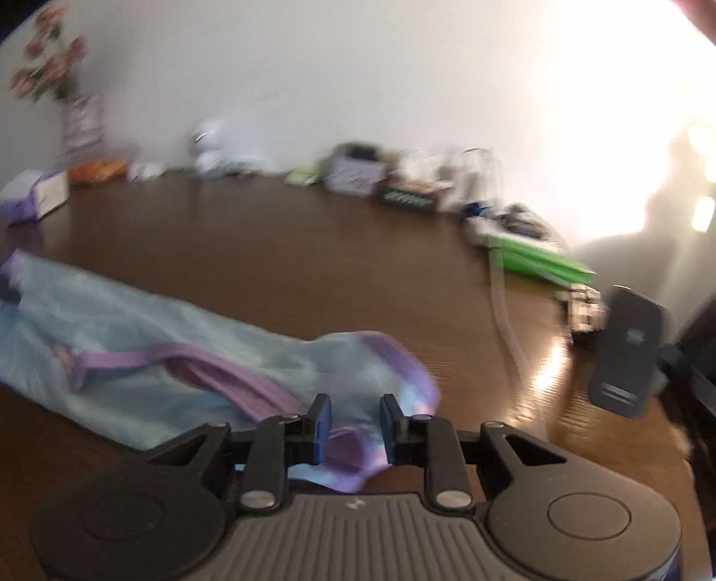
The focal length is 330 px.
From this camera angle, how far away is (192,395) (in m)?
0.150

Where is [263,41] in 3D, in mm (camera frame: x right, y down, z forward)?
(-198, -598, 504)

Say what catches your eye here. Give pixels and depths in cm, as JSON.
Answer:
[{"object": "phone stand", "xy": [627, 352], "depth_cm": 17.8}]

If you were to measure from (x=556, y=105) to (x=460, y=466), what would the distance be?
70.9 centimetres

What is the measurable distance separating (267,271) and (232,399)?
182 mm

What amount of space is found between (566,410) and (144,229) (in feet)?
1.641

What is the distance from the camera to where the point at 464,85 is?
496 mm

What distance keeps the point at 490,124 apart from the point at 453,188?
6.37 inches

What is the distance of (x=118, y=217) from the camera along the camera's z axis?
1.293ft

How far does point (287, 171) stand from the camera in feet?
2.182

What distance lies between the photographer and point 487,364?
24.1 cm

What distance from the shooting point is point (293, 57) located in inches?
20.52

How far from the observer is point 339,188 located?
0.589 metres

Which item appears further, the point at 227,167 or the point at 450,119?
the point at 227,167

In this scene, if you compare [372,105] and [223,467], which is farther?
[372,105]

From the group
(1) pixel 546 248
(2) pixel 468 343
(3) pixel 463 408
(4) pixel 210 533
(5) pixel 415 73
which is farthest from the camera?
(5) pixel 415 73

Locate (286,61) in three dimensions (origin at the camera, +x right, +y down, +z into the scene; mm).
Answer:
(-146, -542, 529)

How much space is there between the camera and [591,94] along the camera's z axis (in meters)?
0.425
